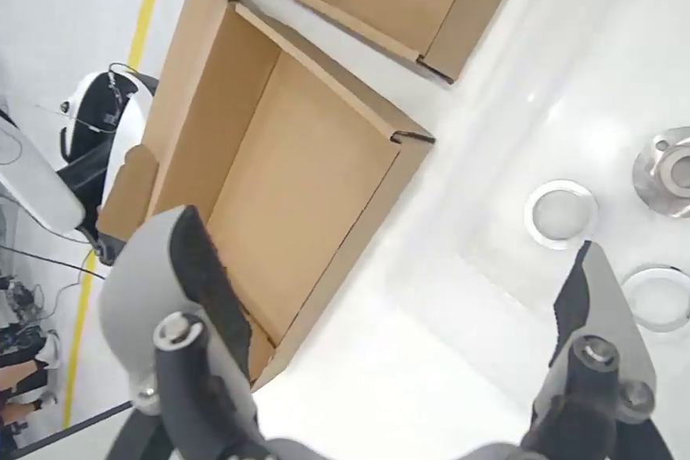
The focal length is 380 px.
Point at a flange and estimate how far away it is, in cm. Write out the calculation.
Position in the image: (684, 170)
Opposite edges: (685, 127), (685, 218)
Size in the image = 218 - 127 = 91 px
True size: about 5.6 cm
Distance from the camera = focal length * true size / size in the image = 380 * 5.6 / 91 = 23.4 cm
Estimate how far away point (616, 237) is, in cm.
25.4
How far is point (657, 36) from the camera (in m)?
0.232
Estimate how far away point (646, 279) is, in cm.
23.7
